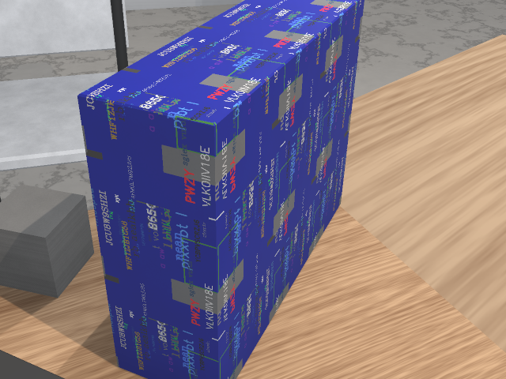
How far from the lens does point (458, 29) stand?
3.440 meters

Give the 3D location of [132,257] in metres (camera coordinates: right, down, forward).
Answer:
(-0.055, 0.031, 0.274)

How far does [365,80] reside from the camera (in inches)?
108.77

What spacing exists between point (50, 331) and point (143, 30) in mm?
3166

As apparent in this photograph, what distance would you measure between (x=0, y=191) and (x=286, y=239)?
1.780 metres

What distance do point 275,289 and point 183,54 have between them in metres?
0.146

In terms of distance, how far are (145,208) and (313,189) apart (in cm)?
14.5

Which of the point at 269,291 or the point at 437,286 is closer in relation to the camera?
the point at 269,291

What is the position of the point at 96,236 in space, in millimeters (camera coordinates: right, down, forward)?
(-110, 33, 423)

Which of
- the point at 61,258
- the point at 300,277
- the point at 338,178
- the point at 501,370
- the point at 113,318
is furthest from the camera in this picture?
the point at 338,178

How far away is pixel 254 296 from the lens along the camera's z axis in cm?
31.3

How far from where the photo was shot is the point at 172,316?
283mm

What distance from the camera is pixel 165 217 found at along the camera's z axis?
9.94 inches

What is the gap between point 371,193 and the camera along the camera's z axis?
48.1 centimetres

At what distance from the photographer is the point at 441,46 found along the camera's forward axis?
318.1 cm

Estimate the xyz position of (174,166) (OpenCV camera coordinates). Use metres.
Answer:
(-0.031, -0.009, 0.237)

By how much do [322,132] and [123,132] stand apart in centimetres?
15.4

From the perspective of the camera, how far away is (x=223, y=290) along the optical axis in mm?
268

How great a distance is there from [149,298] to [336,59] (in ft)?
0.571

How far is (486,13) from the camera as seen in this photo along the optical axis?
12.208 feet

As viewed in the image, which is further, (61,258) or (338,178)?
(338,178)

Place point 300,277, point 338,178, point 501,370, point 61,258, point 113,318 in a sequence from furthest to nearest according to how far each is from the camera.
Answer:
point 338,178 > point 300,277 > point 61,258 > point 501,370 > point 113,318
